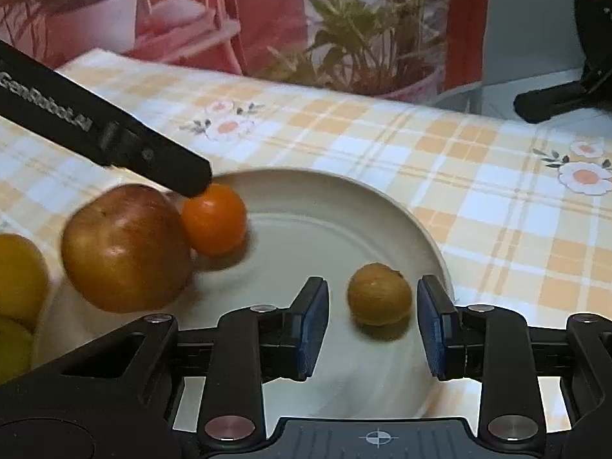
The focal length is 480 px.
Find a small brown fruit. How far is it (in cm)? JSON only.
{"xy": [378, 292], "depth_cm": 19.8}
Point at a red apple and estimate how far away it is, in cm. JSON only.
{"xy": [124, 247], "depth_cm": 18.9}
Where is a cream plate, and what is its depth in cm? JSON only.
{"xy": [331, 194], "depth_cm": 26.1}
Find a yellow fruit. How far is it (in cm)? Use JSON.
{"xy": [5, 280], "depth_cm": 18.8}
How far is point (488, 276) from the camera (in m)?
0.235
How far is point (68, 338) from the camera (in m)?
0.196
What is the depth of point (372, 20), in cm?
82.3
